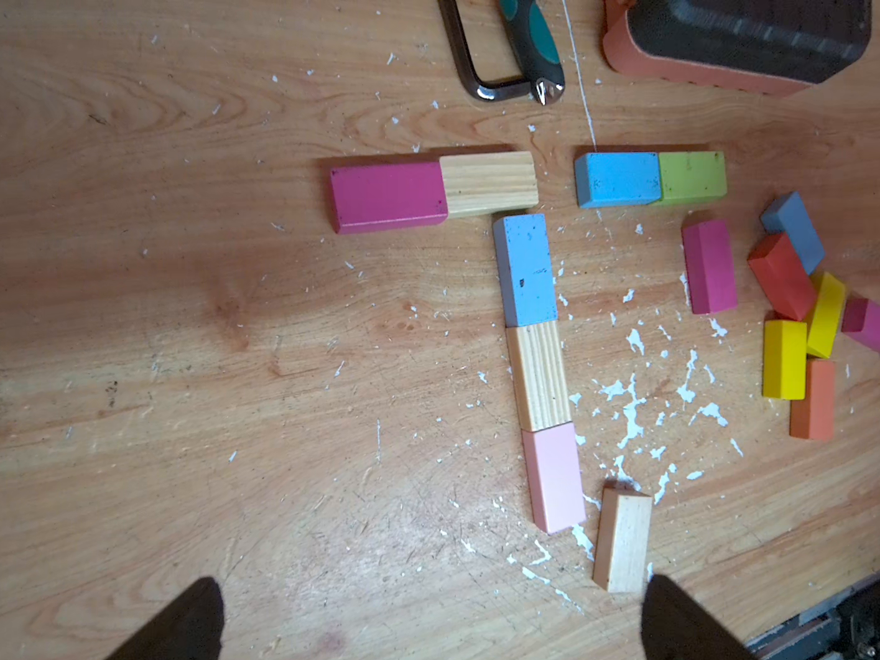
(1) How long is the pale pink block at pixel 555,478 in reality, in centimetres?
Solution: 6.0 cm.
(2) Looking at this photo, what's the depth of the striped wood block at pixel 538,376, in centimetres?
Solution: 25.1 cm.
(3) Find the depth of the plain wood block at pixel 487,184. Give it in centimetres.
Solution: 23.9 cm.
(4) the pale pink block at pixel 555,478 how wide
Give it in centimetres.
Solution: 3.3 cm.
(5) If you stretched a string from the green block at pixel 692,176 straight to the bright blue block at pixel 619,179, how long would it be, in centimetres?
Solution: 6.3 cm.
(6) Compare the depth of the green block at pixel 692,176 and the long magenta wooden block at pixel 387,198. Which is farther?
Solution: The green block.
